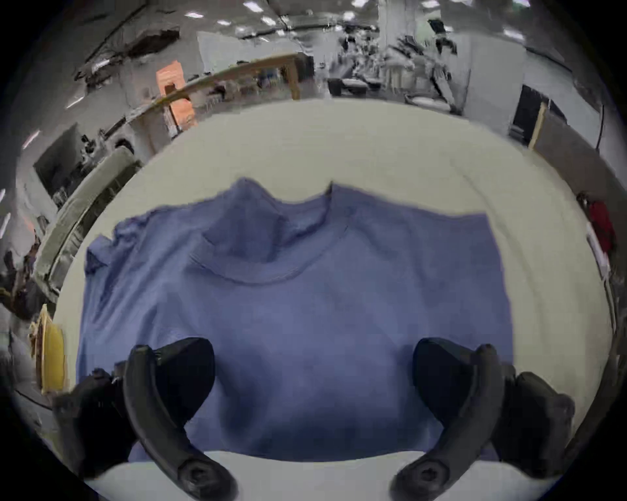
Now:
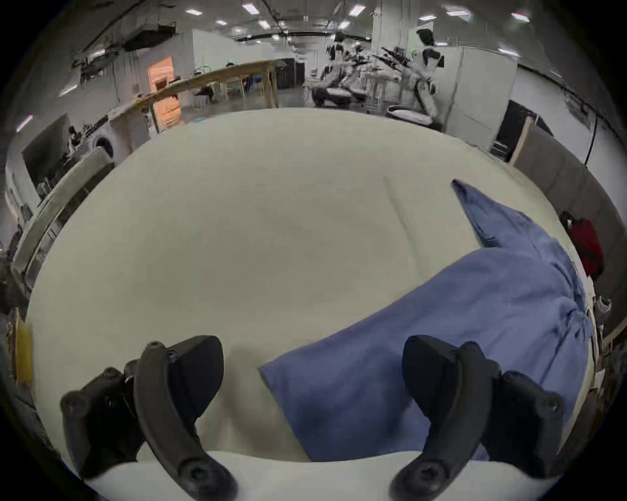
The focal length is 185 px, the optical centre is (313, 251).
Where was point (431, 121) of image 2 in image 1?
[450, 108]
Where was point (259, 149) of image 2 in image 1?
[345, 129]
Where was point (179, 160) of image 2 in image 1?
[256, 137]
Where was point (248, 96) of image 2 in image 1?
[262, 91]
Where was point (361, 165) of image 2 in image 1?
[437, 148]
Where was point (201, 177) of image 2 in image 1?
[305, 147]
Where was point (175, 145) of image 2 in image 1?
[233, 127]
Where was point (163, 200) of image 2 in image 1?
[270, 165]
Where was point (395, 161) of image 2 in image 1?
[456, 146]
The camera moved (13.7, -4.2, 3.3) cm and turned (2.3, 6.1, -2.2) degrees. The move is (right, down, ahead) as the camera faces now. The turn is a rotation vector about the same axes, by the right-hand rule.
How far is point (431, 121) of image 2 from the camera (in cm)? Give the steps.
Match in image 1: (450, 108)
Lens distortion: too large to triangulate
Estimated depth ~ 153.0 cm
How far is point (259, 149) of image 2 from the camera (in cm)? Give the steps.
Match in image 1: (345, 129)
Lens distortion: too large to triangulate
Estimated depth ~ 29.9 cm
